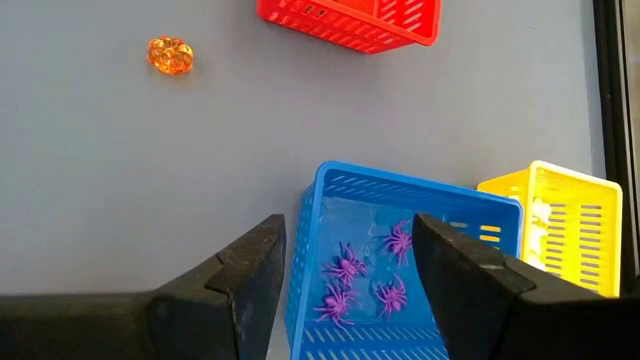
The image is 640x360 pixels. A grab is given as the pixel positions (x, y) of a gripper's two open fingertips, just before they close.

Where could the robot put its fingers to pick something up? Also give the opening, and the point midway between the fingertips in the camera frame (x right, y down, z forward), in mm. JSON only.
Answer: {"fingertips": [[168, 95], [172, 27]], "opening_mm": 41, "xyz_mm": [-85, -69, 188]}

